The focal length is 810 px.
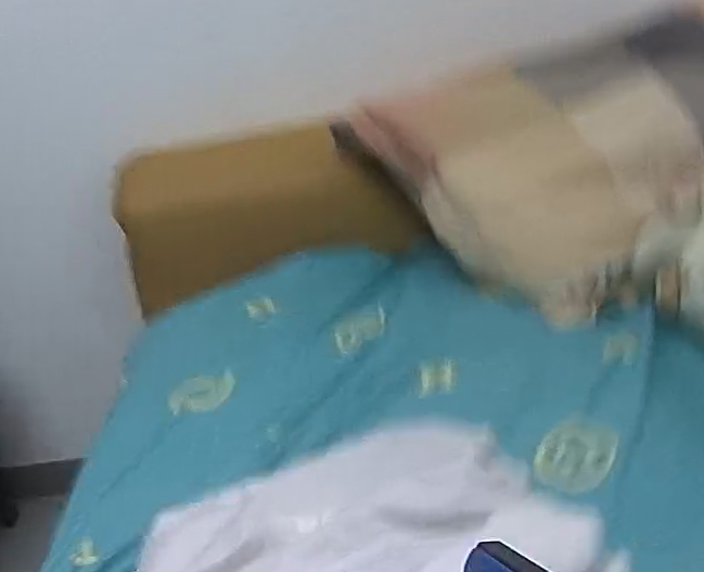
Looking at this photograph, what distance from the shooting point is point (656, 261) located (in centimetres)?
82.5

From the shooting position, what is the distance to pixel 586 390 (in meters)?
0.717

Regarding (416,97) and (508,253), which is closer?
(508,253)

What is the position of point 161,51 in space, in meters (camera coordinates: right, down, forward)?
(-0.267, -0.345, 1.122)

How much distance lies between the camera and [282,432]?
0.703 meters

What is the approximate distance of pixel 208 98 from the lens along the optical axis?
3.766ft

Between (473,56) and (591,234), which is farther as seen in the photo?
(473,56)

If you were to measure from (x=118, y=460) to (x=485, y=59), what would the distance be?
2.610ft

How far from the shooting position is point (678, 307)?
30.90 inches

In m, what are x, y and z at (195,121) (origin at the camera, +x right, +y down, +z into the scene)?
(-0.223, -0.244, 1.157)

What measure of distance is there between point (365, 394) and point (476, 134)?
387 mm

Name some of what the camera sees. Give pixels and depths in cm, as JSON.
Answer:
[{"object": "bed", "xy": [691, 499], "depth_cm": 55.6}]

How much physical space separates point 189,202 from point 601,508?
2.290ft

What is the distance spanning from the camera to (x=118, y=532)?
59.1 cm

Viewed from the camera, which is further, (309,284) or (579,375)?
(309,284)

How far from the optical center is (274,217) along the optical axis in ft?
3.483

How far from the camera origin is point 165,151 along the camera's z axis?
1.149 meters

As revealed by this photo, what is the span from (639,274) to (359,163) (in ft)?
1.292
